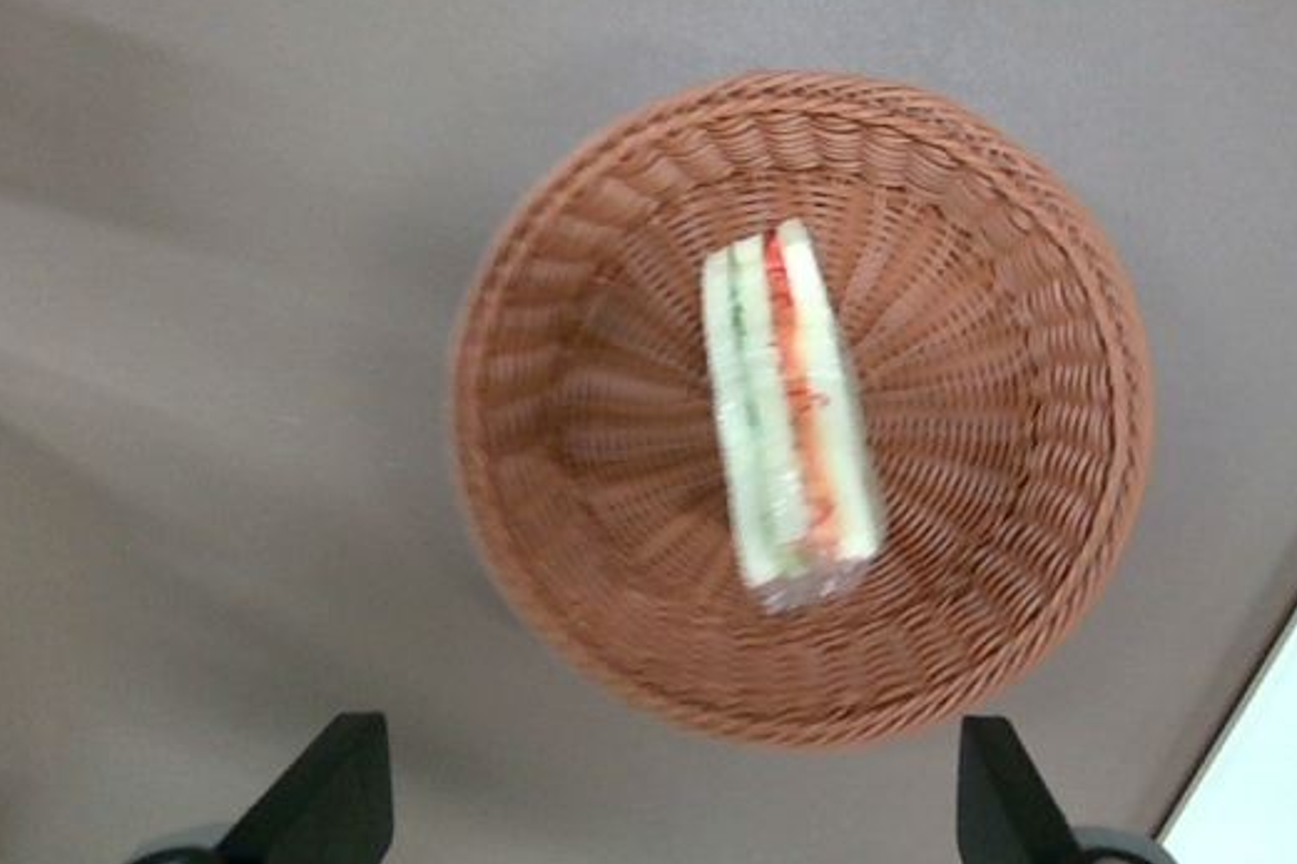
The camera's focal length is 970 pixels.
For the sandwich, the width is fifty-four millimetres.
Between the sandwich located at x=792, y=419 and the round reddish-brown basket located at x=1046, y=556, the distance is one hundred forty-seven millimetres.
